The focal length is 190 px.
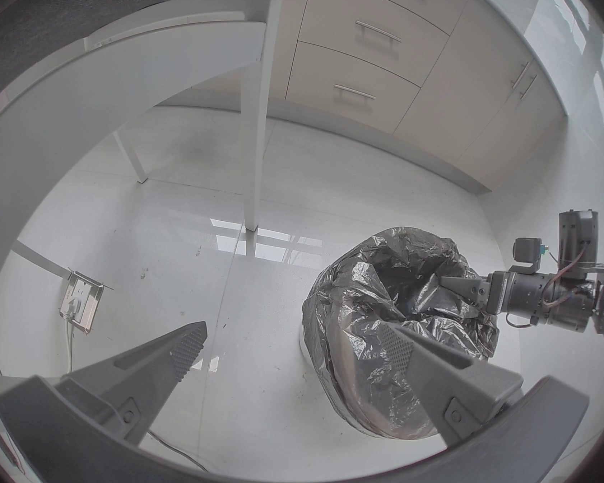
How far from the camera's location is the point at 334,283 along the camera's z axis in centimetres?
16.3

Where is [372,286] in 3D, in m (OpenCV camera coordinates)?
(0.061, 0.040, 0.156)

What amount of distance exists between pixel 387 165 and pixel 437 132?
0.27 m

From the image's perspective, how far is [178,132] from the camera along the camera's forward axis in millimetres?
534

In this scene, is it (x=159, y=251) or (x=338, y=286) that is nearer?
(x=338, y=286)

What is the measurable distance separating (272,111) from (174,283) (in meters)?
0.73

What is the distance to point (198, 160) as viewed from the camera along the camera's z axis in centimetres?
49.5

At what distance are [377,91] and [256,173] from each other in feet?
1.94

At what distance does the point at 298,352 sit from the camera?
0.34 metres

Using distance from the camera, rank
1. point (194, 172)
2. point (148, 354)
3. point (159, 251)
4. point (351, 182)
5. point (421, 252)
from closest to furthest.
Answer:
point (148, 354) → point (421, 252) → point (159, 251) → point (194, 172) → point (351, 182)

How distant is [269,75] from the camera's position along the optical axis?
0.519 ft

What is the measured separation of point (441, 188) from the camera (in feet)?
2.63

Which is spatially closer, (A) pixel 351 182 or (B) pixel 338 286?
(B) pixel 338 286

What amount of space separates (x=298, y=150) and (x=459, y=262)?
59.1 centimetres

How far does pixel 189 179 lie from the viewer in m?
0.46

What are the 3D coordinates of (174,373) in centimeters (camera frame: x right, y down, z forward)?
(-5.4, 5.8, 6.0)

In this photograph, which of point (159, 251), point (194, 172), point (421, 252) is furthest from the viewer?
point (194, 172)

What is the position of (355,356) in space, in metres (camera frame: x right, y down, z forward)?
(0.039, 0.083, 0.121)

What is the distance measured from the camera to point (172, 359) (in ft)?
0.20

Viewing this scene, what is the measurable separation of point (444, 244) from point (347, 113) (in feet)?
2.06

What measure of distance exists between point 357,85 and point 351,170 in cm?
30.9

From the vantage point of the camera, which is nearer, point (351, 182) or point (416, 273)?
point (416, 273)

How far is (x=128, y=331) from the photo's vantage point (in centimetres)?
25.7
